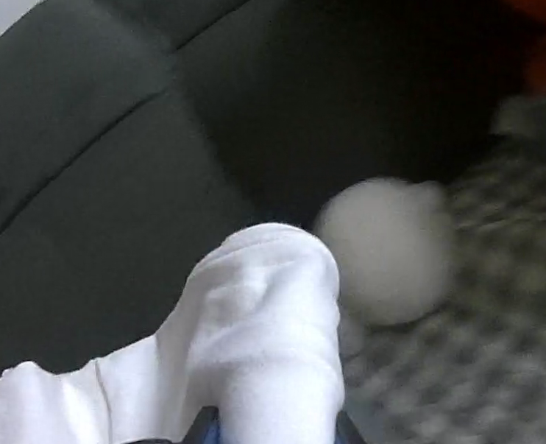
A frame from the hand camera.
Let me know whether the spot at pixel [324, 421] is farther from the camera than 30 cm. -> No.
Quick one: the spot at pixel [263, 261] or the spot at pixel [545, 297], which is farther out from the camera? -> The spot at pixel [545, 297].
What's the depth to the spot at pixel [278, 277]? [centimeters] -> 17.0 cm.
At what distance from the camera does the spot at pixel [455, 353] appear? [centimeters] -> 35.8 cm.
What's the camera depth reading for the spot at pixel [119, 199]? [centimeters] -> 48.2 cm.
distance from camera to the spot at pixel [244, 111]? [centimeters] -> 52.8 cm.
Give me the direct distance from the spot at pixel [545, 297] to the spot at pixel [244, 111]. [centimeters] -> 32.7 cm.
